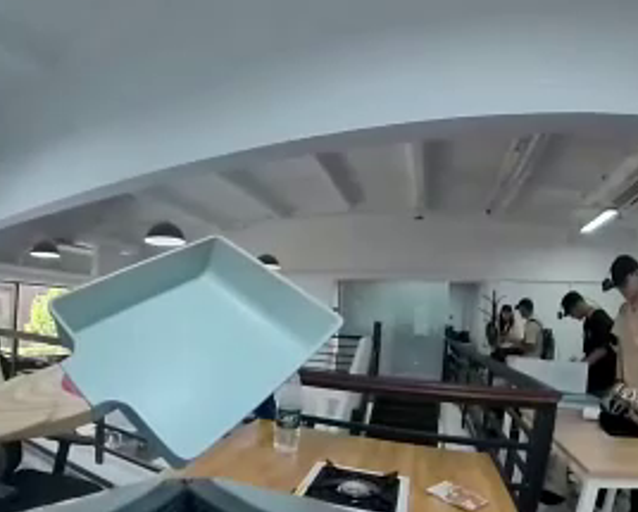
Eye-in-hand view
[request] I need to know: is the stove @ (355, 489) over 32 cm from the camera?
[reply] Yes.
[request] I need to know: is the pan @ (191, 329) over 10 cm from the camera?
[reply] Yes.
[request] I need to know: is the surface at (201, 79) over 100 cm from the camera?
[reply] Yes.
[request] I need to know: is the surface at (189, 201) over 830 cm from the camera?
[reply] No.
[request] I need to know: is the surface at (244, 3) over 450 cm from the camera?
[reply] No.
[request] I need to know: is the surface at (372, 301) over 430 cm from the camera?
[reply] Yes.
